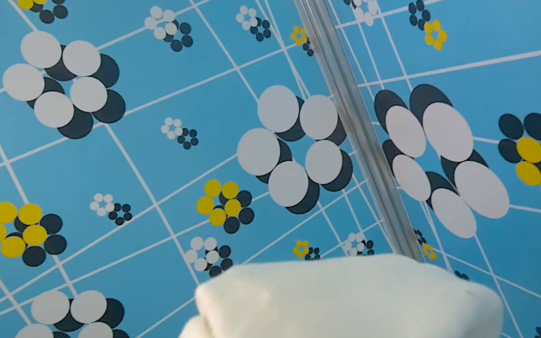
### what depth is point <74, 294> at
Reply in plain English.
Close to 60.7 cm.

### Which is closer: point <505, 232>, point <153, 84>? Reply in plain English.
It's point <505, 232>.

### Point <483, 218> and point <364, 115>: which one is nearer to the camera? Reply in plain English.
It looks like point <483, 218> is nearer.

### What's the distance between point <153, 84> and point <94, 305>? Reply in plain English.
Somewhere around 32.8 cm.

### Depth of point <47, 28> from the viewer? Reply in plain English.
Its depth is about 56.6 cm.

